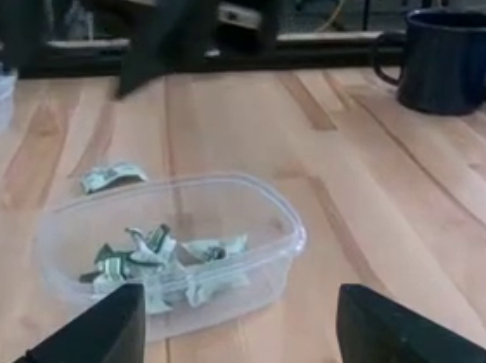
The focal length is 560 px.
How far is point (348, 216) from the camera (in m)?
0.410
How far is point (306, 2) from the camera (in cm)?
355.4
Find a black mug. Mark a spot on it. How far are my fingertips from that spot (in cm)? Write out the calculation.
Where the fingertips would meet: at (257, 313), depth ≈ 10.9 cm
Black mug: at (452, 38), depth ≈ 54.6 cm
Ahead = object depth - fingertip depth = 54.6 - 10.9 = 43.7 cm
Right of the fingertips ≈ 23.3 cm
Down from the fingertips ≈ -19.4 cm
Straight-line distance = sqrt(ahead^2 + right^2 + down^2) = sqrt(43.7^2 + 23.3^2 + (-19.4)^2) = 53.2 cm
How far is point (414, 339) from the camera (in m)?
0.080
